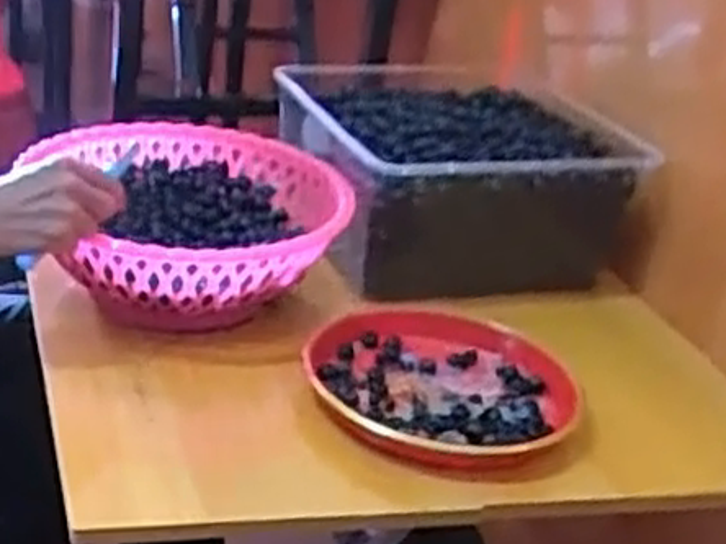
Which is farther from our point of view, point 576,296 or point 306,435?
point 576,296

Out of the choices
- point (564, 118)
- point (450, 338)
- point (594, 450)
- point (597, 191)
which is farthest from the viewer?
point (564, 118)

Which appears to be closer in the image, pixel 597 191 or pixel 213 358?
pixel 213 358

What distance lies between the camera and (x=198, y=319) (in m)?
1.033

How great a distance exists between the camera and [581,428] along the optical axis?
0.947m

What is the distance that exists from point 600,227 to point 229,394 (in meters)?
0.429

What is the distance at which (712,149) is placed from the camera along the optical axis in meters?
1.167

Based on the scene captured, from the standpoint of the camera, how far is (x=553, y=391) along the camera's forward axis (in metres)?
1.018

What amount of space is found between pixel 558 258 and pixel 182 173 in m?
0.386

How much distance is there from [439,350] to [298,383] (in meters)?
0.132

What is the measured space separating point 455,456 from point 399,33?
3.372ft

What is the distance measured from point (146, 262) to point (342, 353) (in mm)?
193

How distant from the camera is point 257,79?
1.993 m

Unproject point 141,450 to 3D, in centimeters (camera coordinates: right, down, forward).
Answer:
(-18.5, 15.0, 97.0)

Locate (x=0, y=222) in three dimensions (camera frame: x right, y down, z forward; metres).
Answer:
(-0.274, -0.039, 0.868)

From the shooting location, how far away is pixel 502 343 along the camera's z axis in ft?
3.452

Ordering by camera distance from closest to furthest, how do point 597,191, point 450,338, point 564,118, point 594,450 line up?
point 594,450 < point 450,338 < point 597,191 < point 564,118

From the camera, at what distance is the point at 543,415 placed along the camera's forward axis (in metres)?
0.971

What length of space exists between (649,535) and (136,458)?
0.694m

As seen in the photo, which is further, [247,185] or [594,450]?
[247,185]

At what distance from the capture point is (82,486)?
964mm

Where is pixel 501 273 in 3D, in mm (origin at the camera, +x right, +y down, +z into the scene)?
(137, 4, 1235)

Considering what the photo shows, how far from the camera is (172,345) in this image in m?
1.015
